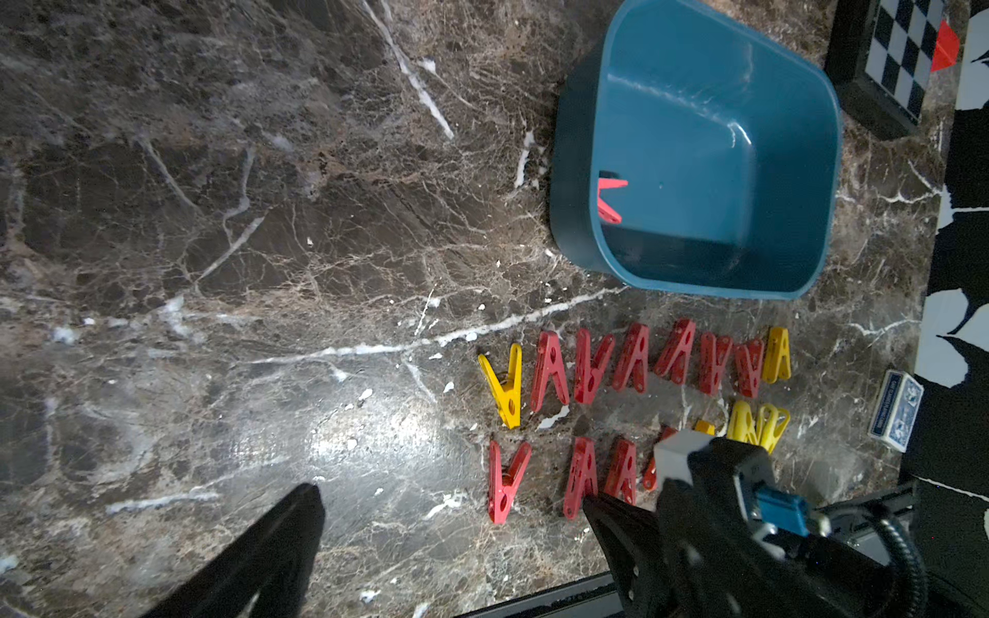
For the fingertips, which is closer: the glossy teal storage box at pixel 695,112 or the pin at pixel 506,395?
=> the pin
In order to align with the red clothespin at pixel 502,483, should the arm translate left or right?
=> right
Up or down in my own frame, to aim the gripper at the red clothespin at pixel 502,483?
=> down
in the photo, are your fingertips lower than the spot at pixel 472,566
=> no
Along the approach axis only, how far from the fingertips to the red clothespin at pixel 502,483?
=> 10.7 cm
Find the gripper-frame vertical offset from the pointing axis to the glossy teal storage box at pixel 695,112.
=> 8.8 cm up
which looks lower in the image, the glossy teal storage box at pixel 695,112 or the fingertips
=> the fingertips
